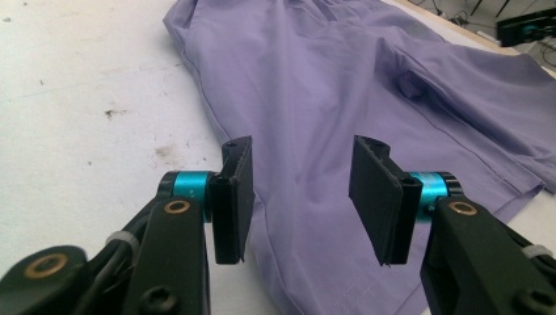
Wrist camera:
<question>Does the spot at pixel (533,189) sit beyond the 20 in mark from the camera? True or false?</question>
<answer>false</answer>
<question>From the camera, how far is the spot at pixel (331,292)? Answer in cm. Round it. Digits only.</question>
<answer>14</answer>
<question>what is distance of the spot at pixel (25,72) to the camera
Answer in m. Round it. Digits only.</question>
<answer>0.20</answer>
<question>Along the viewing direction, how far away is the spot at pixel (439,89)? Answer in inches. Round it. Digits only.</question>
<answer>10</answer>
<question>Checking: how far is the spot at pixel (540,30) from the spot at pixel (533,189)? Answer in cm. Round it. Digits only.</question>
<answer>21</answer>
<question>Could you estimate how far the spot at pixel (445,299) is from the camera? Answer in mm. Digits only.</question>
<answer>68</answer>
